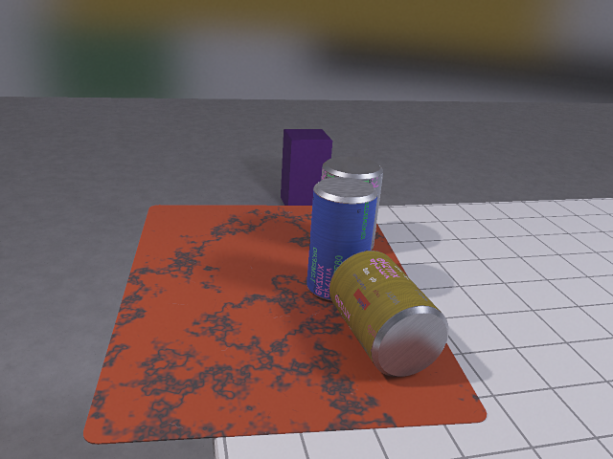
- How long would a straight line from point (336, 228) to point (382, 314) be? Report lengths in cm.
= 12
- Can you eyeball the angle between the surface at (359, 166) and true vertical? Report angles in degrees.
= 90
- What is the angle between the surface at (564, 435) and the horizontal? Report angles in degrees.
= 0
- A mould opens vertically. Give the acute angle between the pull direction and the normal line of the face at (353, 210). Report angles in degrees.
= 90
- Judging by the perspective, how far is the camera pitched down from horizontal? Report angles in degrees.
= 25
